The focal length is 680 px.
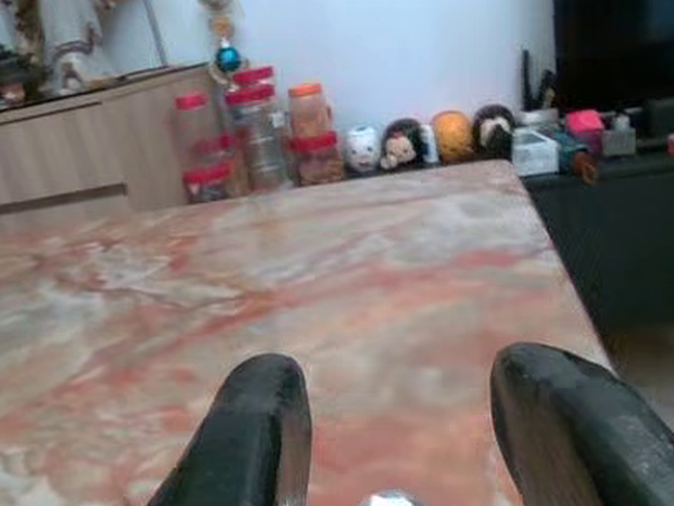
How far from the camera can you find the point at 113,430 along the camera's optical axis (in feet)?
1.308

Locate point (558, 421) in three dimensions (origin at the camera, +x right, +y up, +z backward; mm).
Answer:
(25, -19, -75)

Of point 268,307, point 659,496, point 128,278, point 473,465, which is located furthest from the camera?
point 128,278

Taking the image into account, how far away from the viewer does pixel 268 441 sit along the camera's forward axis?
0.071m

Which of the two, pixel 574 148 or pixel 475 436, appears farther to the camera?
pixel 574 148

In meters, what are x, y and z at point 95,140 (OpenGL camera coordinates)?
(-0.443, 0.204, -1.251)

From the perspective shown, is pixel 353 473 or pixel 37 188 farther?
pixel 37 188

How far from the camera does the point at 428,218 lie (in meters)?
0.696

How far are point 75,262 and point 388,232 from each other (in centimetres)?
37.9

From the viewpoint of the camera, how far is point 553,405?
0.078m

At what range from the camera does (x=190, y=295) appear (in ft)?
1.984

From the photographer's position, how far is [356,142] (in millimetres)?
1628

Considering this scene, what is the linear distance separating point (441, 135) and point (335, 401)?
1.305m

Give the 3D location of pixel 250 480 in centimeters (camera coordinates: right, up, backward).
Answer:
(-0.9, -2.2, -6.5)

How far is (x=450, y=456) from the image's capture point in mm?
317

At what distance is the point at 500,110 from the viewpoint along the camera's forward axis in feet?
5.284

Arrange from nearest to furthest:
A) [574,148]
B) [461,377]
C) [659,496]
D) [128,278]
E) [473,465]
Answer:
[659,496] → [473,465] → [461,377] → [128,278] → [574,148]

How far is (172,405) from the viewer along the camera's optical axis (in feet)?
1.368

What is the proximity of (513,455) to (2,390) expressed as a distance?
0.478m

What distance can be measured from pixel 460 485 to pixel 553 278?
0.241 meters

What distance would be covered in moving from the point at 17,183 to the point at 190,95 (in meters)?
0.394

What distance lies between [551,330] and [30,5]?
57.60 inches

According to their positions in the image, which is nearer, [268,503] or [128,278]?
[268,503]
